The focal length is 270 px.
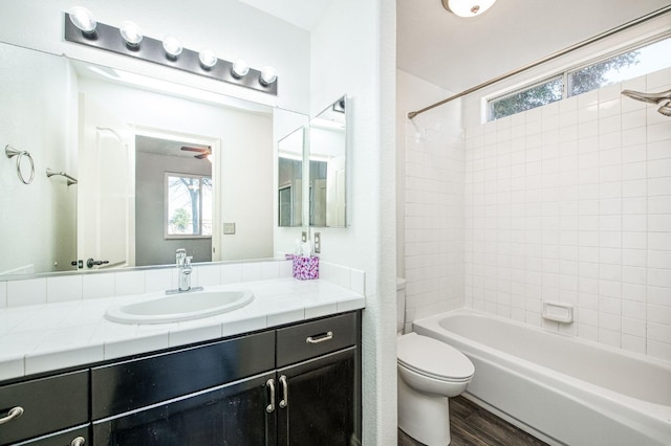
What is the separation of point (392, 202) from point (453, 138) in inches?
68.3

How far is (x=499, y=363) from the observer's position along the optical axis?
1724 mm

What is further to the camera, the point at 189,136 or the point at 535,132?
the point at 535,132

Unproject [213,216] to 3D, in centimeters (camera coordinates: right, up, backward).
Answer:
(-68, 4, -151)

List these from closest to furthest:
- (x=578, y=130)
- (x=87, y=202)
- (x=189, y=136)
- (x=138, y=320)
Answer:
(x=138, y=320), (x=87, y=202), (x=189, y=136), (x=578, y=130)

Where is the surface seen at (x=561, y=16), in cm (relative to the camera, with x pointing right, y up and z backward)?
(143, 131, -171)

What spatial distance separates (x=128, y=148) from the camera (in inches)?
52.0

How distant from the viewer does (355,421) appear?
1.25 metres

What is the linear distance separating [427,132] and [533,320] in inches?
71.1

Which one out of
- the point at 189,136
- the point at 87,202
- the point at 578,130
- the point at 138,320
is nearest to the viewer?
the point at 138,320

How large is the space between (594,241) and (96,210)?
3023mm

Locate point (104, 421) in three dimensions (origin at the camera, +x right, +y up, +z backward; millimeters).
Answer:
(-658, -565, -769)

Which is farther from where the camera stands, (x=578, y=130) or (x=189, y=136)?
(x=578, y=130)

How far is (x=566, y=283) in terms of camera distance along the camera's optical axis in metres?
2.05

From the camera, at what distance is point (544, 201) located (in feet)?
7.09

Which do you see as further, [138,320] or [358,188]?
[358,188]

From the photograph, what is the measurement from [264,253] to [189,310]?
0.52 metres

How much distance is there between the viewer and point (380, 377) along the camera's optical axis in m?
1.22

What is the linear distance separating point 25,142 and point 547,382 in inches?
110

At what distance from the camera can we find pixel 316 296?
124 centimetres

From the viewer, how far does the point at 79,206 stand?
1.22 meters

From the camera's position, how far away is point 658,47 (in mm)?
1749

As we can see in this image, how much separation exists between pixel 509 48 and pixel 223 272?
257cm
